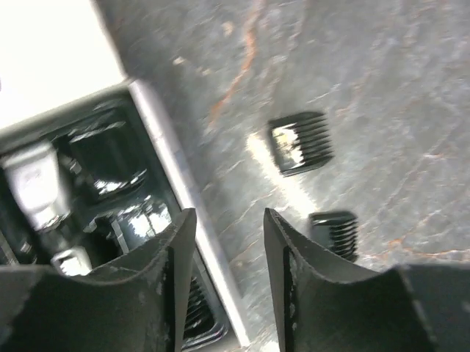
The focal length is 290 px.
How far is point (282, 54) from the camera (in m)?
0.24
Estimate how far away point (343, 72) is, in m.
0.24
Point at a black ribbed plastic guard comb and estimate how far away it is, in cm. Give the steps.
Pixel: (299, 137)
Edges: (293, 114), (307, 170)
Size in the image = √((307 − 293)² + (170 − 114)²) = 58 px
Actual size ≈ 4.9 cm
Depth = focal length × actual size ÷ size in the image = 290 × 4.9 ÷ 58 = 24.5 cm
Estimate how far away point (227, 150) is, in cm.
24.9
